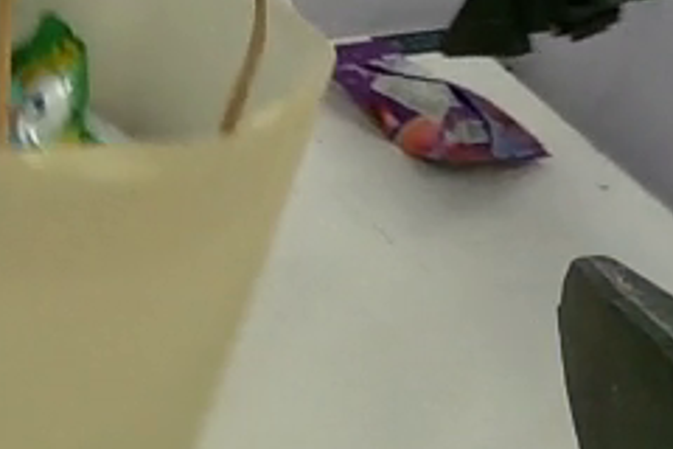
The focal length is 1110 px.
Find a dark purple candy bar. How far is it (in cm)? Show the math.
Pixel: (422, 113)
Edges: (403, 150), (452, 86)
Span in pixels = √((452 − 403)² + (150 − 86)²) = 81 px
Physical span ≈ 6.4 cm
Depth = focal length × physical span ÷ span in pixels = 1110 × 6.4 ÷ 81 = 87.7 cm
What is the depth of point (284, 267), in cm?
71.2
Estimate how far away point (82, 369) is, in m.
0.425
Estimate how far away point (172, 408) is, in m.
0.488
